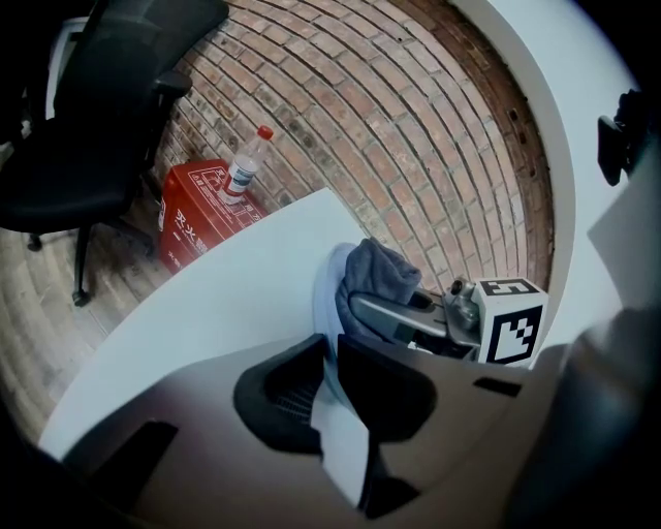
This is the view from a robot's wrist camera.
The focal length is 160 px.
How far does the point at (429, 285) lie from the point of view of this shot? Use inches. ~20.7 in
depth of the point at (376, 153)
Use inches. ~13.8 in
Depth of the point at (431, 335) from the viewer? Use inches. ~4.4 in
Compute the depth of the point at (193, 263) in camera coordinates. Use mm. ~81 mm
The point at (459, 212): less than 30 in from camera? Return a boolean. true
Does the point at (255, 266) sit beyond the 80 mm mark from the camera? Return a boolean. true
